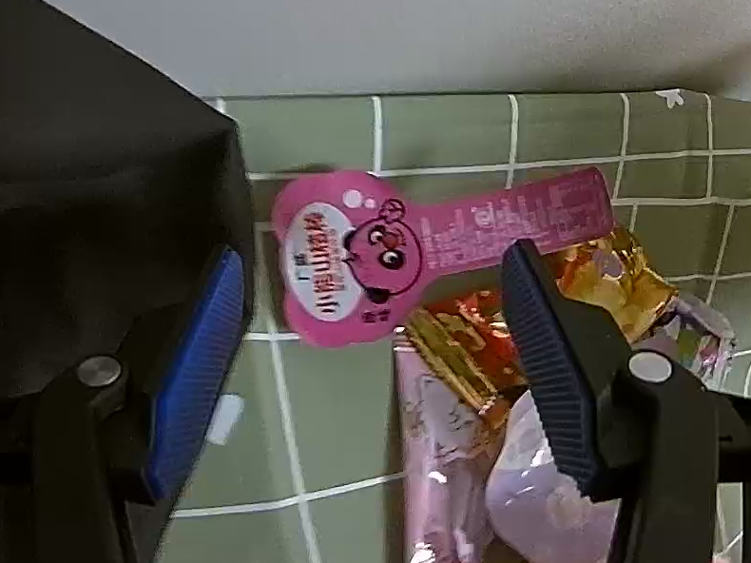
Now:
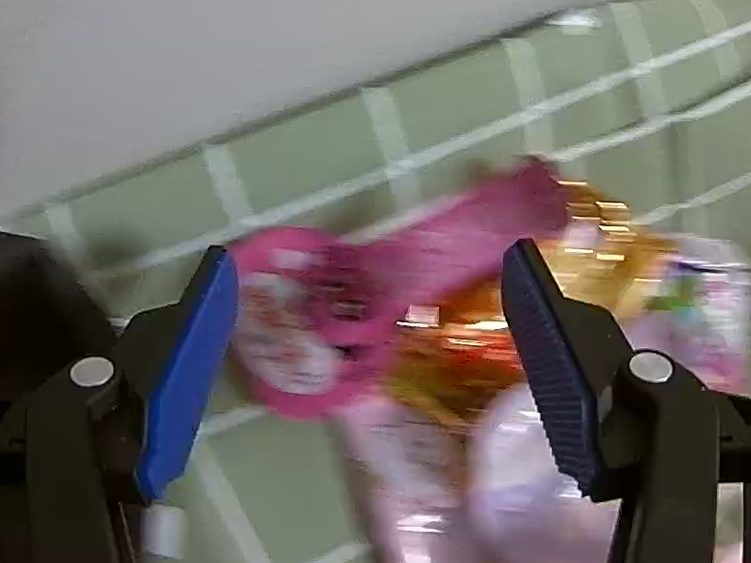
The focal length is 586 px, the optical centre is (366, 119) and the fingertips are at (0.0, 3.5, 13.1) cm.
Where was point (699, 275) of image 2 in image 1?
[699, 335]
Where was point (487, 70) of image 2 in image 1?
[597, 112]
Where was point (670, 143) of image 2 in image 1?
[710, 221]
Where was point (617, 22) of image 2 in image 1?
[701, 109]
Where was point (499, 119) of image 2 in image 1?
[597, 157]
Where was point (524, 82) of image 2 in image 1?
[621, 132]
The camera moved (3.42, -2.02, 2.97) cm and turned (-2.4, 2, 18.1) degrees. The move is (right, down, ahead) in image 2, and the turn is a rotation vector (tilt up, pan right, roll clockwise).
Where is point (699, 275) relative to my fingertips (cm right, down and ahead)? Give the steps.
Same point in image 1: (699, 335)
Lens distortion: significant, but it mostly cancels in the depth
Corrected for the turn = (699, 335) rotated by (2.4, -2, -18.1) degrees = (714, 197)
Shift in y = 197 − 275 = -78 px
Pixels from centre = 197 − 119 = 78 px
Depth = (focal length × move down − pixels from centre × move ahead) / shift = (586 × (-2.02) − 78 × 2.97) / (-78) = (-1183.72 − 231.66) / (-78) = -1415.38 / (-78) = 18.1 cm
Right of the camera ≈ 12.0 cm
Down from the camera ≈ 5.6 cm
Offset = (right, down, depth) − fingertips = (12.0, 5.6, 18.1) − (0.0, 3.5, 13.1) = (12.0, 2.1, 5.0) cm
Between the fingers? no
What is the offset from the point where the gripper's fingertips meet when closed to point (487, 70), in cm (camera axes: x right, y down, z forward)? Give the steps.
Same point in image 1: (597, 112)
Lens distortion: too large to triangulate
Depth ≈ 17.0 cm
Right of the camera = (x − centre x) × depth / focal length = (487 − 366) × 17.0 / 586 = 3.5 cm
Down from the camera = (y − centre y) × depth / focal length = (70 − 119) × 17.0 / 586 = -1.4 cm
Offset = (right, down, depth) − fingertips = (3.5, -1.4, 17.0) − (0.0, 3.5, 13.1) = (3.5, -4.9, 3.9) cm
Between the fingers? no
